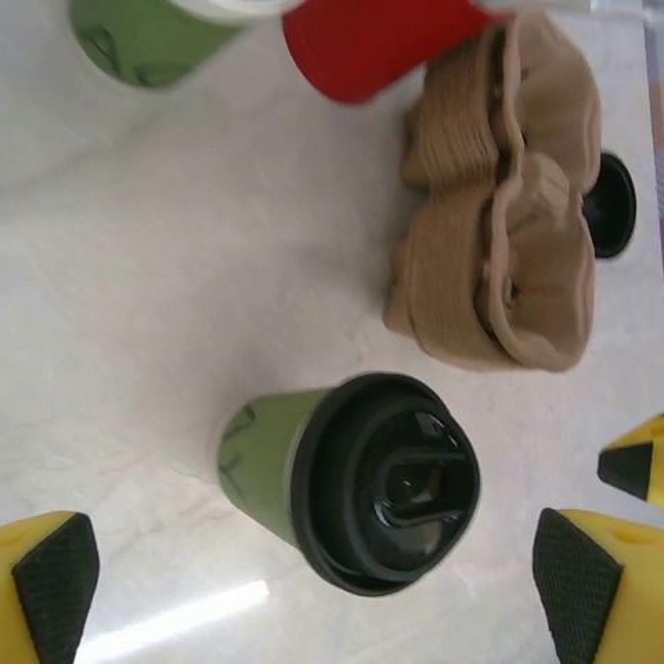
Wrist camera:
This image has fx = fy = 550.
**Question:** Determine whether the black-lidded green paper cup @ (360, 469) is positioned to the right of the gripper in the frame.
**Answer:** Yes

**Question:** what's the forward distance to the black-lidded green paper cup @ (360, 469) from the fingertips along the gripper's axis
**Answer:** 8.8 centimetres

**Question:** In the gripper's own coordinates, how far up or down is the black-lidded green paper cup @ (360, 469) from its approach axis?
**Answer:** Down 5.9 centimetres

